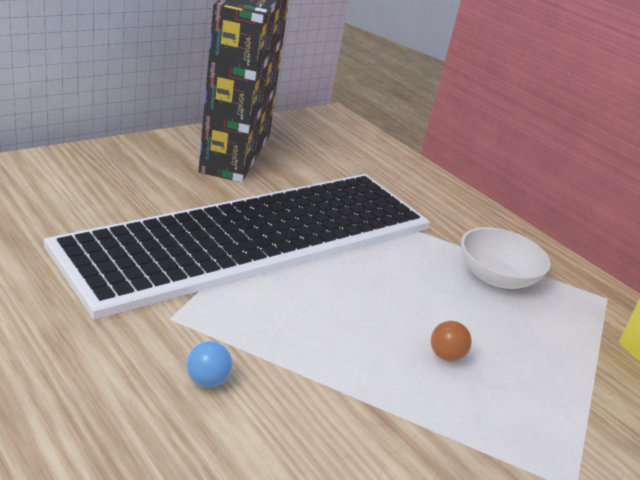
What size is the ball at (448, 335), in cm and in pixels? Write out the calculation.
True span ≈ 3.7 cm
Opposite edges: (442, 323), (460, 359)
Span in the image = √((460 − 442)² + (359 − 323)²) = 40 px
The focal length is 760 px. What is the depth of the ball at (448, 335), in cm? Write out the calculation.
Distance from the camera = focal length × true span / span in the image = 760 × 3.7 / 40 = 70.3 cm
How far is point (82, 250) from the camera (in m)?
0.769
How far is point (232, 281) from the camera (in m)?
0.790
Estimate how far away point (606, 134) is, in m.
1.175
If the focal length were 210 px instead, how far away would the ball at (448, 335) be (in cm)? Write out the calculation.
Distance from the camera = focal length × true span / span in the image = 210 × 3.7 / 40 = 19.4 cm
